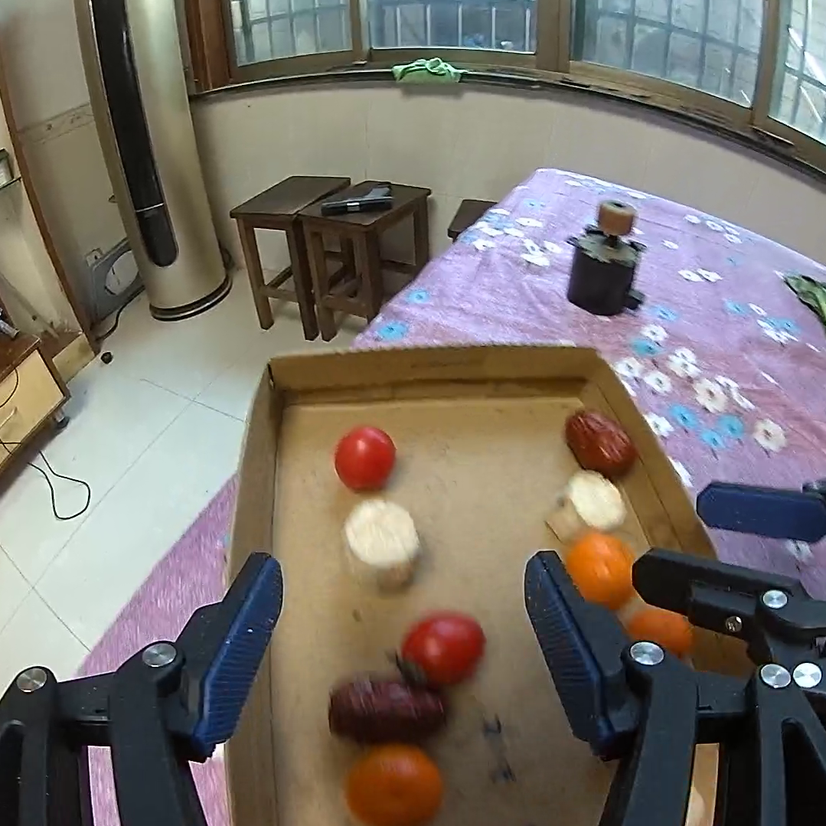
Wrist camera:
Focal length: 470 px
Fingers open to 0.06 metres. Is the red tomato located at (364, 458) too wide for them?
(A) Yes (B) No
B
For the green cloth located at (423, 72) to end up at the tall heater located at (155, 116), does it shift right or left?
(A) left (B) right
A
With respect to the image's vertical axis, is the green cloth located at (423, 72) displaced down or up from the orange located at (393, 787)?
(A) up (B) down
A
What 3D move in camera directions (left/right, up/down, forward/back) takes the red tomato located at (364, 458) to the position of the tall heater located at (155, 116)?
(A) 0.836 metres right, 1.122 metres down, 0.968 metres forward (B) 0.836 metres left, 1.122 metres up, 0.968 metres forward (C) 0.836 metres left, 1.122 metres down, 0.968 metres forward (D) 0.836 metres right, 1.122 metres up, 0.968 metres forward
B
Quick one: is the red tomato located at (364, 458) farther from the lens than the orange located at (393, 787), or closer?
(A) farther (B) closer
A
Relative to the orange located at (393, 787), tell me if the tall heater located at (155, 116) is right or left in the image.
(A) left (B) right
A
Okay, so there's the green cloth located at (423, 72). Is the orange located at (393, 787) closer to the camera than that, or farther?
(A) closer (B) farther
A
